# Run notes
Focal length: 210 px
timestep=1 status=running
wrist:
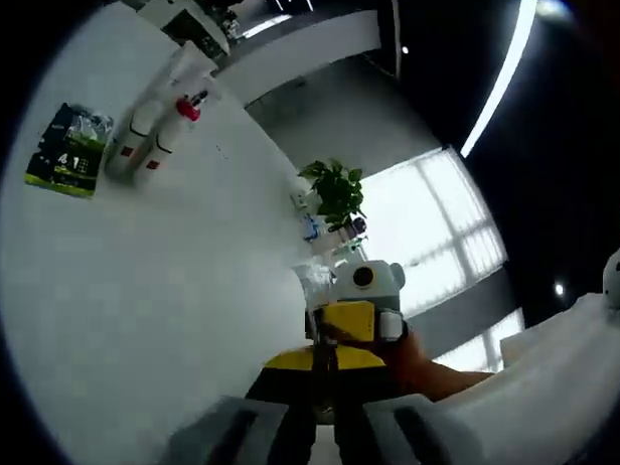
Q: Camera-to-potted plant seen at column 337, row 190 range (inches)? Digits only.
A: 40.4
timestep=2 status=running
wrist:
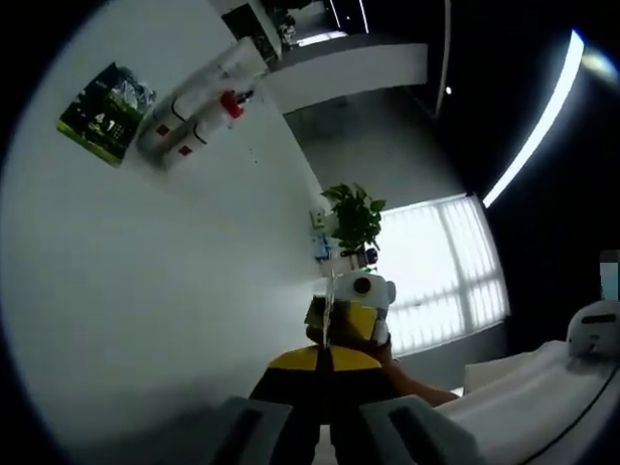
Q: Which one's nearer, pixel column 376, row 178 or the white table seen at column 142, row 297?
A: white table seen at column 142, row 297
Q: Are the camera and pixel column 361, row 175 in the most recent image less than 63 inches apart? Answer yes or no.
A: no
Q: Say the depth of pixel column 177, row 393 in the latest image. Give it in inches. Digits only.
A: 6.0
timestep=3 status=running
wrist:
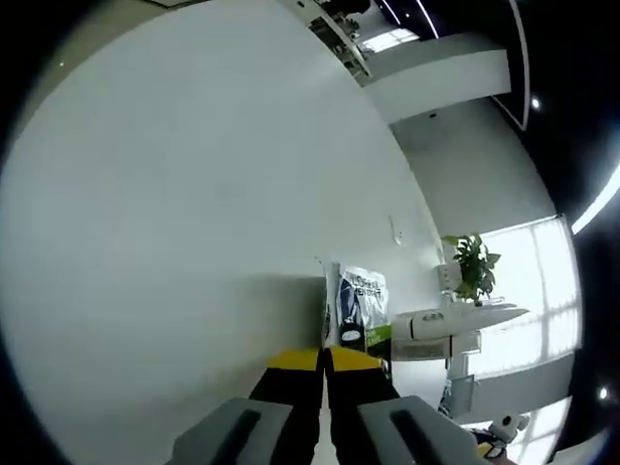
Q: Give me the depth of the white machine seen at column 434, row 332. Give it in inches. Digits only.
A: 7.4
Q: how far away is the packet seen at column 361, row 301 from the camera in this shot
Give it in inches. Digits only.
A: 8.2
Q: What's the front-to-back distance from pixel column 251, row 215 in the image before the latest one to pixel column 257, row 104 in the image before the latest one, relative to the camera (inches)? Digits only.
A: 7.8
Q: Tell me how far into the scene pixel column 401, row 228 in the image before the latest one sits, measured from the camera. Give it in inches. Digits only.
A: 94.8
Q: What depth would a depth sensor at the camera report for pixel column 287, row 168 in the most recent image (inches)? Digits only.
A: 7.4
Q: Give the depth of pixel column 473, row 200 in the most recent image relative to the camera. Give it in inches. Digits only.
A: 80.1
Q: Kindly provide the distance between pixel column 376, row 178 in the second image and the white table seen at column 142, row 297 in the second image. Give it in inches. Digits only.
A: 108.8
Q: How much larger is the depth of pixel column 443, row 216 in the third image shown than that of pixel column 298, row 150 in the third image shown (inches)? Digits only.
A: 80.5
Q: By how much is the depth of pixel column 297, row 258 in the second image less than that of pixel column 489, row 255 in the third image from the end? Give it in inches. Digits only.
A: 48.2
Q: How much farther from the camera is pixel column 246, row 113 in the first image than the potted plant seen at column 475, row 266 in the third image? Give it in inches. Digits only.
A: 5.6
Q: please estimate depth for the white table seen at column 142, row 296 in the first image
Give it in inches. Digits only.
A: 6.9
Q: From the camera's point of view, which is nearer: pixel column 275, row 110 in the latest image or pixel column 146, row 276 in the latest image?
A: pixel column 146, row 276 in the latest image
